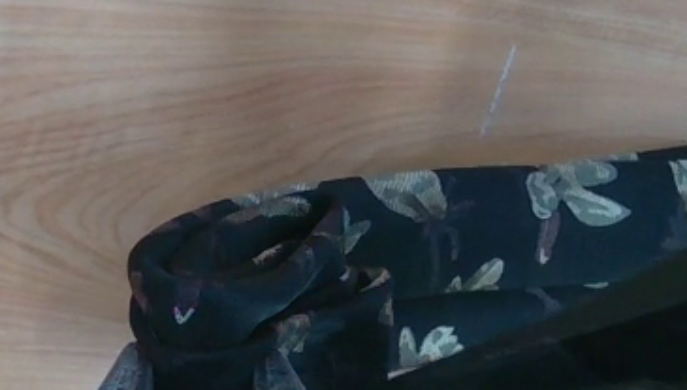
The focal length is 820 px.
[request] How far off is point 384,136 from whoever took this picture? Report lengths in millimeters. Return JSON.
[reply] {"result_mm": 203}
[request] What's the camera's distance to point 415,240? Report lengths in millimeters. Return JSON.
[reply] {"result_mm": 187}
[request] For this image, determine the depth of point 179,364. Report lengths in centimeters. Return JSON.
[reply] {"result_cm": 12.3}
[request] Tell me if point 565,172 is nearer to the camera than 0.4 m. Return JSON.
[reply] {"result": true}
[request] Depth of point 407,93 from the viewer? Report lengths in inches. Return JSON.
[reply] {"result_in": 8.0}
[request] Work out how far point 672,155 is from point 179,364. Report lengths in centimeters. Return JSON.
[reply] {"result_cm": 16.2}
